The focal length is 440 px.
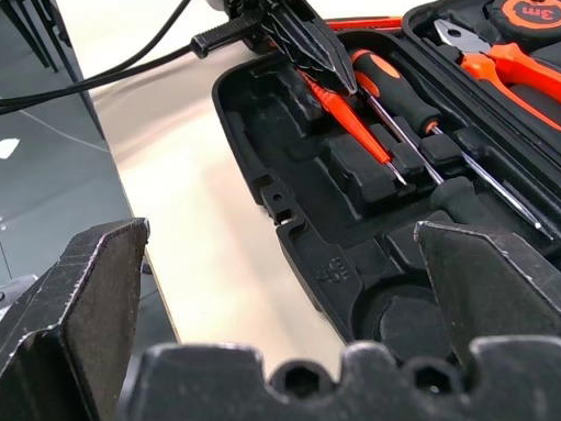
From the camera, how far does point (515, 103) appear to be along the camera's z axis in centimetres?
26.7

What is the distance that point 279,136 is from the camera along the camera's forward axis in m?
0.290

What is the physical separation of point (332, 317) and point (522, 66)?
216mm

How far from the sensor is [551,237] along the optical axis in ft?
0.720

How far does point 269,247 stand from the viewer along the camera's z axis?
0.805 ft

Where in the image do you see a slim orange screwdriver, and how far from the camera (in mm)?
[352,123], 272 mm

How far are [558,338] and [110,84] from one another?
36.5 cm

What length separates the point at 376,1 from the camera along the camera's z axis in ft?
1.269

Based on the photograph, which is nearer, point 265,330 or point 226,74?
point 265,330

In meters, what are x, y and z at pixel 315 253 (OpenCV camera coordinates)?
(0.017, 0.021, 0.217)

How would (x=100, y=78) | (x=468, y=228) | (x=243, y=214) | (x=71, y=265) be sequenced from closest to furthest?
(x=71, y=265)
(x=468, y=228)
(x=243, y=214)
(x=100, y=78)

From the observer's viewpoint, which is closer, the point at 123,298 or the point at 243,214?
the point at 123,298

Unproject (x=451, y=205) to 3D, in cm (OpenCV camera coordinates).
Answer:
(8.8, -0.3, 23.0)

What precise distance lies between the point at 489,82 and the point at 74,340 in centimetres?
29.2

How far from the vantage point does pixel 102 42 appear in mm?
393

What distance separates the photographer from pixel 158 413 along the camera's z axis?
0.144 feet

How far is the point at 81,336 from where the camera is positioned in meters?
0.062

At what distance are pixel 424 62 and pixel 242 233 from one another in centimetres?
16.8
